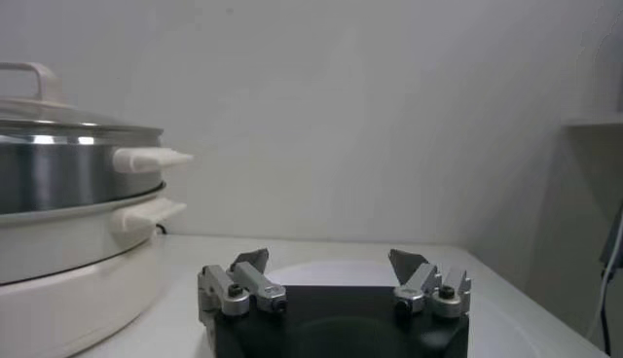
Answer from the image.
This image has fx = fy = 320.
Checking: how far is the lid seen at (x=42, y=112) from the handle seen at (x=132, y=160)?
I'd say 8.4 cm.
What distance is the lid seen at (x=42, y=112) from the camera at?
Roughly 28.1 cm from the viewpoint.
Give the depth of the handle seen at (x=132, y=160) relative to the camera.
Depth: 29.9 cm.
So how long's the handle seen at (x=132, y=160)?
Maybe 8.7 cm.
